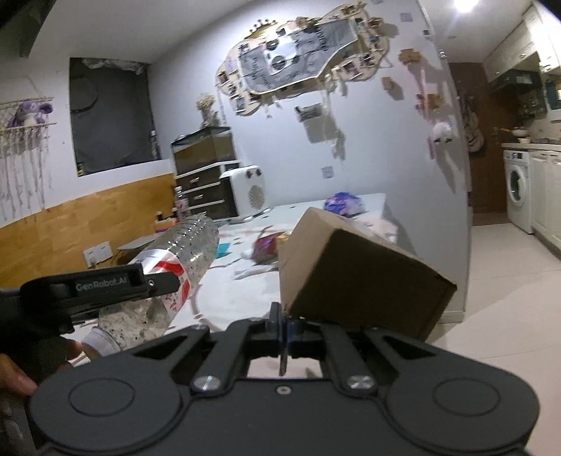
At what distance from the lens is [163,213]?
152.8cm

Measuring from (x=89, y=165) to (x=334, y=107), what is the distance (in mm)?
1337

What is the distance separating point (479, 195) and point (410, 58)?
2.536 meters

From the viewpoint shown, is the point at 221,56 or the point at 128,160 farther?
the point at 128,160

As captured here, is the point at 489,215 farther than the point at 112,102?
Yes

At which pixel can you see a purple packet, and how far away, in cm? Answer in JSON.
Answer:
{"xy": [342, 203], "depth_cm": 82.3}

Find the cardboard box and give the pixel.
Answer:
(354,276)

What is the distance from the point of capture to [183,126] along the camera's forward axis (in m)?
1.471

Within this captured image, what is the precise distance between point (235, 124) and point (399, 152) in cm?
88.7

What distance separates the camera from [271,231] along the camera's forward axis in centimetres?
79.3

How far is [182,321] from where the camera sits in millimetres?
382

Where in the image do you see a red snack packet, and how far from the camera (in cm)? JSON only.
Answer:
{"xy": [268, 245], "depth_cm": 53.3}

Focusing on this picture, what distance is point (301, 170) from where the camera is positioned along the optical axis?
1.288 m

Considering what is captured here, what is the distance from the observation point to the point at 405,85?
3.044ft

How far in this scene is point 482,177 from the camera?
2.469m

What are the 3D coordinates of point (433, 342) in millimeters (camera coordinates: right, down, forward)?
(757, 505, 1115)

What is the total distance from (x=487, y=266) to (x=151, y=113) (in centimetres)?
278.3

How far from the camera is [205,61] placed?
1.251m

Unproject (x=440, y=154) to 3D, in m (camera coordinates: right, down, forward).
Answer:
(0.698, -0.404, 0.978)

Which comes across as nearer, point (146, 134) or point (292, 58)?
point (292, 58)
